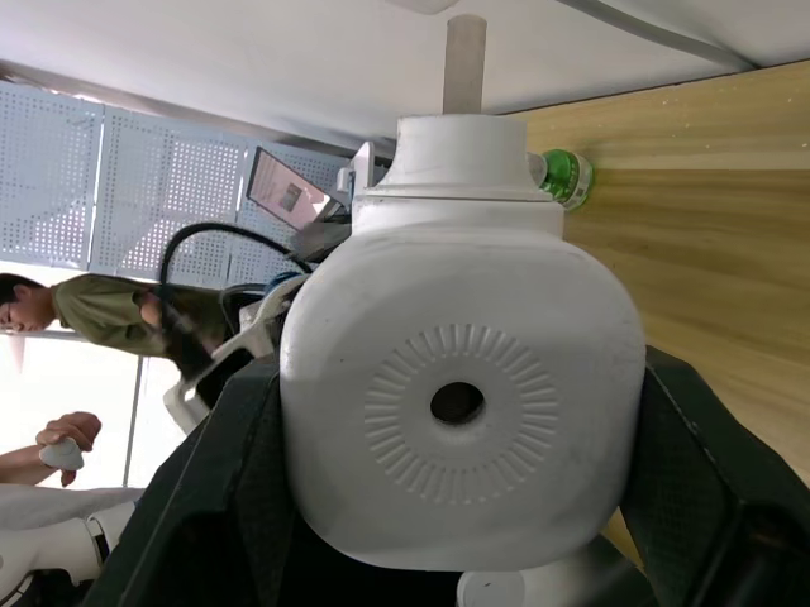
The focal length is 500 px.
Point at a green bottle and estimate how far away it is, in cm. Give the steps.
Position in the image: (563, 173)
Endpoints: (540, 155), (587, 194)
Size in pixels = sqrt((587 - 540)**2 + (194 - 155)**2) = 61 px
Physical size ~ 4.9 cm
Depth = focal length * physical size / size in pixels = 500 * 4.9 / 61 = 40.2 cm
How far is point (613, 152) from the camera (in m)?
0.395
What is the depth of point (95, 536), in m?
0.334
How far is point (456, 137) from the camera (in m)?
0.079
